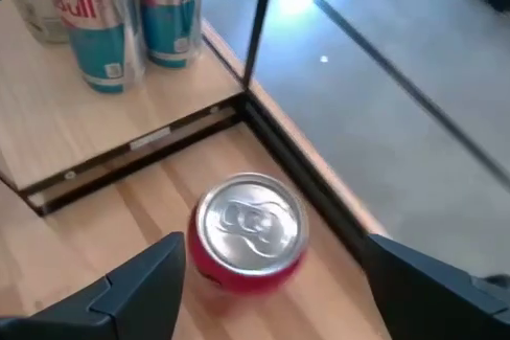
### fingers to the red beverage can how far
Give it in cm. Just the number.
6.3

